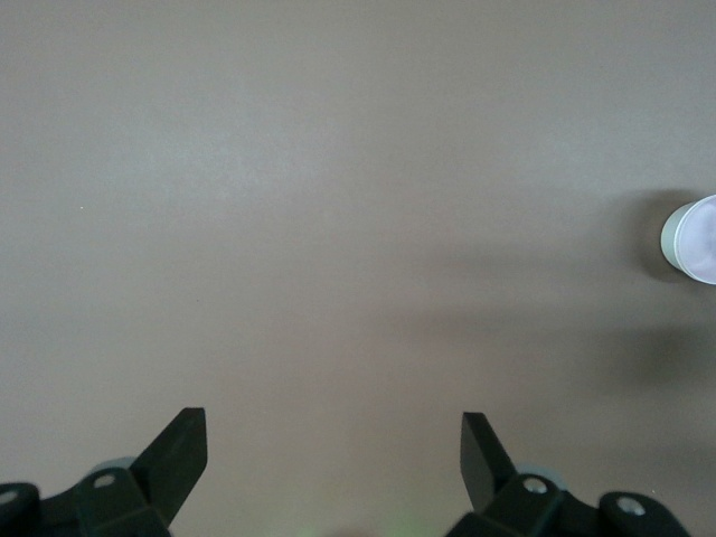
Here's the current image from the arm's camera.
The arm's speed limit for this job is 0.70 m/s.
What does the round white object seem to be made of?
It seems to be made of plastic or paper.
Based on this photo, what's the distance between the spot near (691, 239) and the spot at (138, 412)? Tell me briefly.
Looks like 0.812 m.
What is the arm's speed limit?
The arm's speed limit is 0.70 m/s.
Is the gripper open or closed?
The gripper is open.
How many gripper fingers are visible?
Two gripper fingers are visible.
